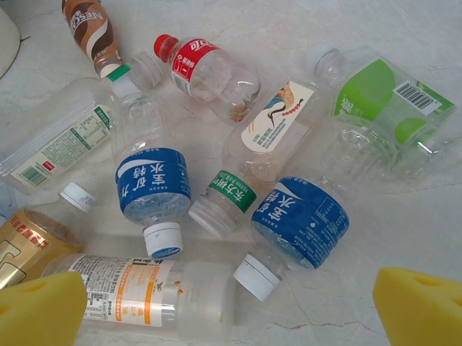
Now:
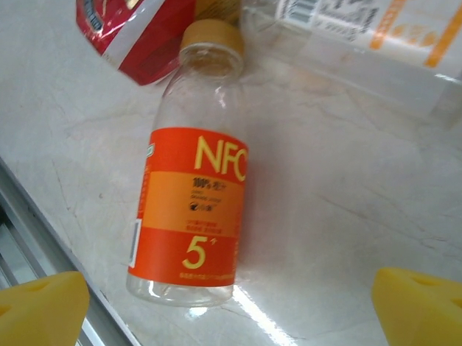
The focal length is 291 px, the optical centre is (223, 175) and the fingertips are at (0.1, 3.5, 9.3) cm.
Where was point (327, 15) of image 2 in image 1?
[88, 309]
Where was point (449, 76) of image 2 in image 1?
[159, 326]
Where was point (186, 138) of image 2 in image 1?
out of view
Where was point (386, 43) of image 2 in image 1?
[123, 317]
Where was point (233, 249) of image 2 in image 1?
out of view
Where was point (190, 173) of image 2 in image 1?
out of view
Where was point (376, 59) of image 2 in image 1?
[124, 324]
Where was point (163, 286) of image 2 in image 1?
out of view
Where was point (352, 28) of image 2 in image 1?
[103, 313]
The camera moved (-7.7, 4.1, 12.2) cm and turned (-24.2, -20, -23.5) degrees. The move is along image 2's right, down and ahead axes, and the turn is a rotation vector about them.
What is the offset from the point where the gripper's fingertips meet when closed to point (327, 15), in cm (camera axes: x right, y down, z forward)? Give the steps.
In image 1: (88, 309)
Lens distortion: small
Without the rotation = (88, 309) rotated by (24.2, 20, 23.5) degrees = (190, 139)
Disparity in x = 190 − 327 = -137 px
Pixels from centre = 190 − 223 = -33 px
Depth = (focal length × move right − pixels from centre × move ahead) ÷ disparity = (291 × (-7.7) − (-33) × 12.2) ÷ (-137) = (-2240.7 − (-402.6)) ÷ (-137) = -1838.1 ÷ (-137) = 13.4 cm
Right of the camera ≈ 4.9 cm
Down from the camera ≈ -7.5 cm
Offset = (right, down, depth) − fingertips = (4.9, -7.5, 13.4) − (0.1, 3.5, 9.3) = (4.8, -11.0, 4.1) cm
Between the fingers? no
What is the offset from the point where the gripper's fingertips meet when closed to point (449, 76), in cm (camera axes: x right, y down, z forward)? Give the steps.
In image 1: (159, 326)
Lens distortion: small
Without the rotation = (159, 326) rotated by (24.2, 20, 23.5) degrees = (237, 178)
Disparity in x = 237 − 449 = -212 px
Pixels from centre = 237 − 223 = 14 px
Depth = (focal length × move right − pixels from centre × move ahead) ÷ disparity = (291 × (-7.7) − 14 × 12.2) ÷ (-212) = (-2240.7 − 170.8) ÷ (-212) = -2411.5 ÷ (-212) = 11.4 cm
Right of the camera = (x − centre x) × depth ÷ focal length = (449 − 223) × 11.4 ÷ 291 = 8.9 cm
Down from the camera = (y − centre y) × depth ÷ focal length = (76 − 175) × 11.4 ÷ 291 = -3.9 cm
Offset = (right, down, depth) − fingertips = (8.9, -3.9, 11.4) − (0.1, 3.5, 9.3) = (8.8, -7.4, 2.1) cm
Between the fingers? no
